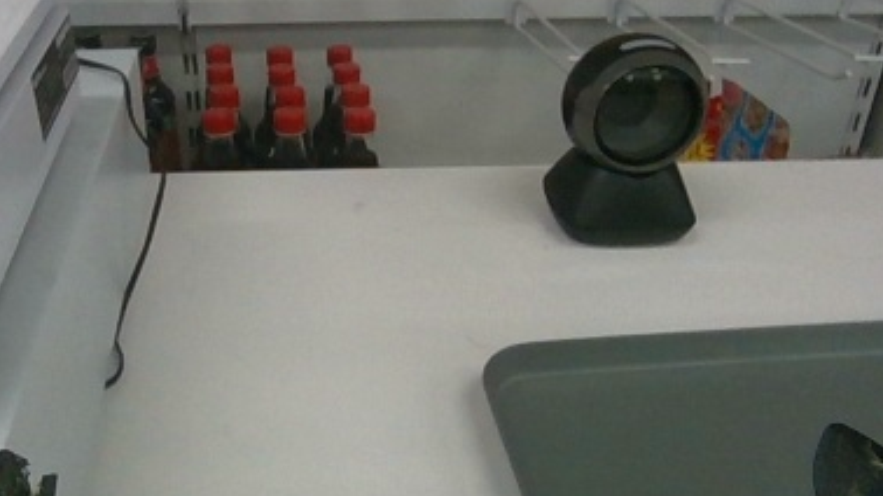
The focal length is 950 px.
Measured along the approach axis, the fingertips are short of the tray @ (636, 462) by 26.2 centimetres.
The side-to-side move that centers the gripper on the tray @ (636, 462) is 13.4 centimetres to the right.
